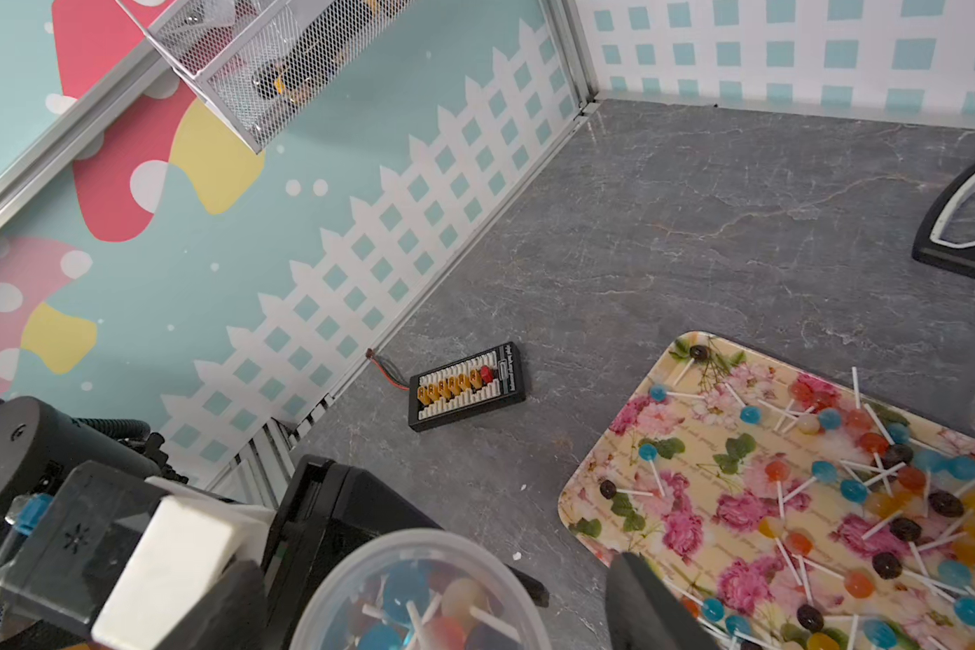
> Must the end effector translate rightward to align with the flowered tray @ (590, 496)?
yes
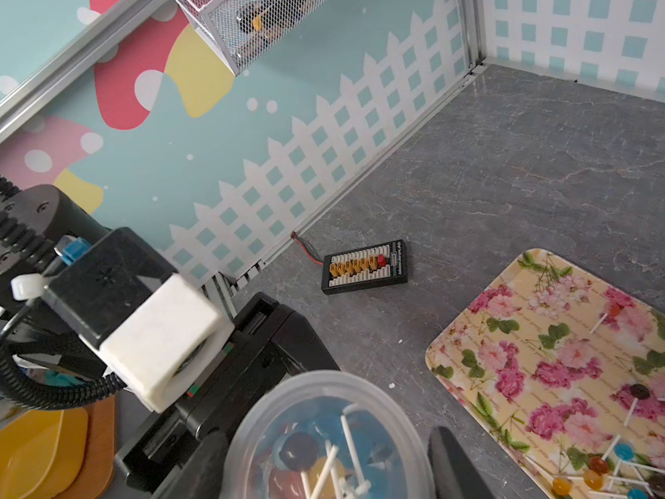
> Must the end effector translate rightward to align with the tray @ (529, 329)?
yes
